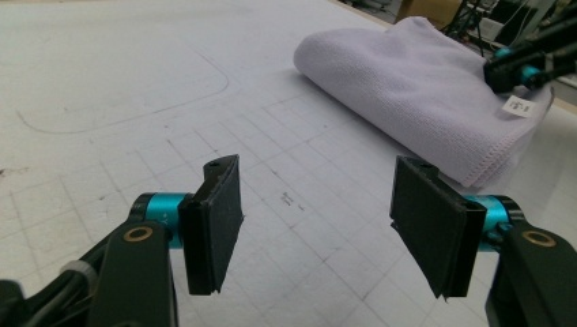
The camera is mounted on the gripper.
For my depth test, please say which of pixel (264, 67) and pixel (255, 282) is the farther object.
pixel (264, 67)
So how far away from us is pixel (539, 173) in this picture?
24.0 centimeters
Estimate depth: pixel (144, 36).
28.9 centimeters
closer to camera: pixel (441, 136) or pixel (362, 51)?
pixel (441, 136)
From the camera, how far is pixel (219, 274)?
8.0 centimeters
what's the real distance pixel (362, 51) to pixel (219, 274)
22.6 centimeters
